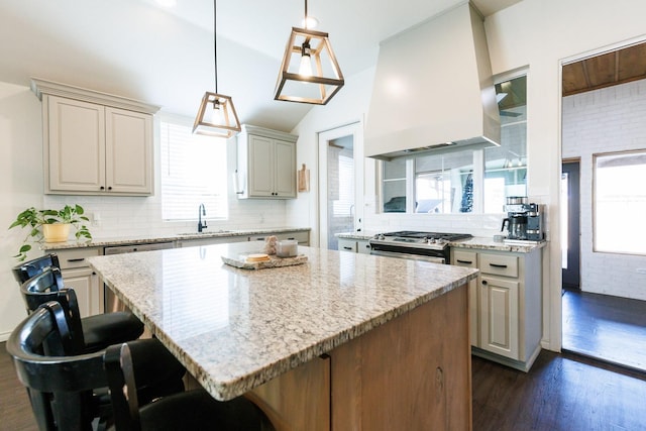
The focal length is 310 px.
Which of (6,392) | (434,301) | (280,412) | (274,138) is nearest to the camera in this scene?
(280,412)

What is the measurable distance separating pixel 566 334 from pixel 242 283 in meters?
3.22

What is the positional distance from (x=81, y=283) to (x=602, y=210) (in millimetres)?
6281

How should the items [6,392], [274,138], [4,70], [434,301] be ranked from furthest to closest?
[274,138] → [4,70] → [6,392] → [434,301]

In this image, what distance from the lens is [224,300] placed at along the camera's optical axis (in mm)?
1002

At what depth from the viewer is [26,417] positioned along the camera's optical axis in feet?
5.98

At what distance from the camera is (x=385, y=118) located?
324cm

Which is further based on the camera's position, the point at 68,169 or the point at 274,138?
the point at 274,138

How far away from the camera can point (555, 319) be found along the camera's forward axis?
102 inches

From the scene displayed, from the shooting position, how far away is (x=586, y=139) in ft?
14.0

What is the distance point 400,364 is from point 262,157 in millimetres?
3912

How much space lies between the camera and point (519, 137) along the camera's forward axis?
2.93 meters

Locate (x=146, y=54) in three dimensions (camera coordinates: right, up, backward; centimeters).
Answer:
(-180, 165, -313)

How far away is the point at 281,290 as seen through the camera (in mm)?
1139

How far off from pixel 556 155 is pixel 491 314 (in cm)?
145

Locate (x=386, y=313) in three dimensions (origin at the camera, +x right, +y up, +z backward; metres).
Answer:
(0.18, -0.27, -0.85)

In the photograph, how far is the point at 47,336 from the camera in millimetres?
780

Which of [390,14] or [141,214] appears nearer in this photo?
[390,14]

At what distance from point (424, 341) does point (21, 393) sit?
2.69 m

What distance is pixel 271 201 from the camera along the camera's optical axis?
5000 mm

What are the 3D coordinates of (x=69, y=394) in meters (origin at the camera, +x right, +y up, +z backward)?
(-0.49, -0.34, -0.59)

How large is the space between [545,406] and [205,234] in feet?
11.2

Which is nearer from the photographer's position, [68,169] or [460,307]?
[460,307]
